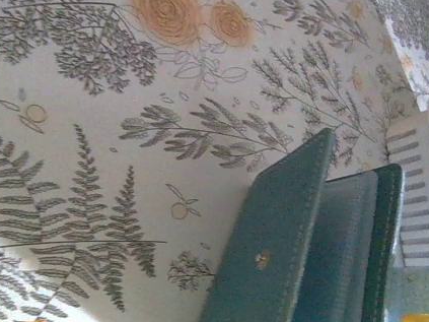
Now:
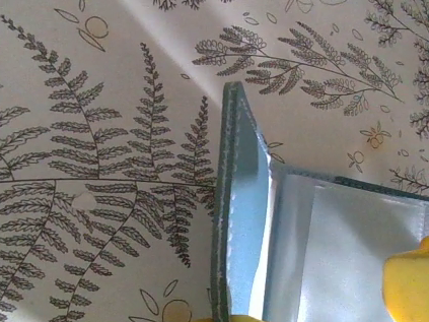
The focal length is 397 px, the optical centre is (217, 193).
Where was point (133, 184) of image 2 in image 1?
[72, 245]
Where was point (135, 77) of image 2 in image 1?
[70, 153]
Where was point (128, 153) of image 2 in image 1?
[66, 219]
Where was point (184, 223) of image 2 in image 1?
[117, 275]
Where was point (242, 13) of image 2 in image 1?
[159, 94]
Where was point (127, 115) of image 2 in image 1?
[64, 186]
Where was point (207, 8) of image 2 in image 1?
[129, 92]
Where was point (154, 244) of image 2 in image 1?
[93, 294]
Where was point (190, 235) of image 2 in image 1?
[123, 284]
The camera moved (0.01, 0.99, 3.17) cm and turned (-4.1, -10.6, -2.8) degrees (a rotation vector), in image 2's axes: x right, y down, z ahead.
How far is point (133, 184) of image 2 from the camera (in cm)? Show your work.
Match in image 1: (72, 245)
Lens distortion: small
With the camera's turn undone = (72, 245) rotated by (4.1, 10.6, 2.8) degrees = (150, 209)
Shift in y = 209 - 184 = 25 px
Pixels from centre = 209 - 193 = 16 px
Depth = (focal length * move down - pixels from centre * move ahead) / shift = (397 * 0.99 - 16 * 3.17) / 25 = (393.03 - 50.72) / 25 = 342.31 / 25 = 13.7 cm
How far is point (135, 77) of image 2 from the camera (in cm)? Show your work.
Match in image 1: (70, 153)
Lens distortion: small
With the camera's turn undone = (70, 153) rotated by (4.1, 10.6, 2.8) degrees = (151, 121)
Shift in y = 121 - 77 = 44 px
Pixels from centre = 121 - 193 = -72 px
Depth = (focal length * move down - pixels from centre * move ahead) / shift = (397 * 0.99 - (-72) * 3.17) / 44 = (393.03 - (-228.24)) / 44 = 621.27 / 44 = 14.1 cm
